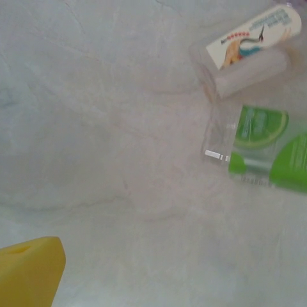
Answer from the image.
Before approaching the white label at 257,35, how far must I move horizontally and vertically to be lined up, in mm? Move the gripper 57 mm to the right and 70 mm up.
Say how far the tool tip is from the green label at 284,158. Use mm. I estimate 116 mm.
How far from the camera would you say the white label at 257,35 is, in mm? Somewhere near 202 mm.
